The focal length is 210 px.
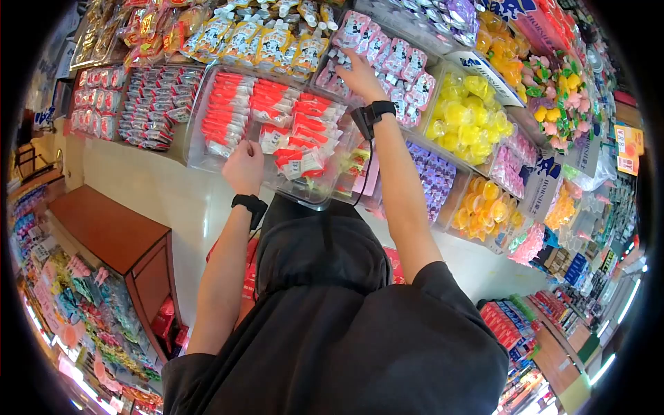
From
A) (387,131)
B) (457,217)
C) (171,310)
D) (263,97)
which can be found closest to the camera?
(387,131)

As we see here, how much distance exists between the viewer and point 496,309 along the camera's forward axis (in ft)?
6.333

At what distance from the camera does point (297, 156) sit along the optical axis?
503mm

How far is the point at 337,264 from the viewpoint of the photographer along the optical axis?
0.412 meters

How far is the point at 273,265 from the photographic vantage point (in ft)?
1.468

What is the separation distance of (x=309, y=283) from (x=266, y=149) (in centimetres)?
34.7

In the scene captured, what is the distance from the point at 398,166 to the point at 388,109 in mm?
106

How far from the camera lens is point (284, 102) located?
0.444 metres

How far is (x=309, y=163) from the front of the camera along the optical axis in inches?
20.11

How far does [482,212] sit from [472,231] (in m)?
0.102

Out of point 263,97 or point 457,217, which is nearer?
point 263,97

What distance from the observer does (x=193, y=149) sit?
44.2 cm

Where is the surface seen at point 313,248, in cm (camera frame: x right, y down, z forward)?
(-3.6, 10.2, 46.8)

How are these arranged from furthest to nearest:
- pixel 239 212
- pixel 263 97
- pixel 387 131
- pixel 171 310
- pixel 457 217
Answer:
pixel 171 310
pixel 457 217
pixel 263 97
pixel 239 212
pixel 387 131

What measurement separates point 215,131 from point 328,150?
0.288m

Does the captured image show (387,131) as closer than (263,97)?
Yes

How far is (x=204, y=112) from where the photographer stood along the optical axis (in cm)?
42.3

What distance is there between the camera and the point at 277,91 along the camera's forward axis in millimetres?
425

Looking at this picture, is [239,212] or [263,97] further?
[263,97]

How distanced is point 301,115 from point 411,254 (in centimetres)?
38.2

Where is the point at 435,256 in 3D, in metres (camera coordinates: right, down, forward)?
(0.167, 0.085, 0.299)

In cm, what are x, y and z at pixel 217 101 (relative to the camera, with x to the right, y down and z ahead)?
(-27.5, -24.7, 42.0)

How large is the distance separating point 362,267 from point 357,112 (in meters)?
0.313
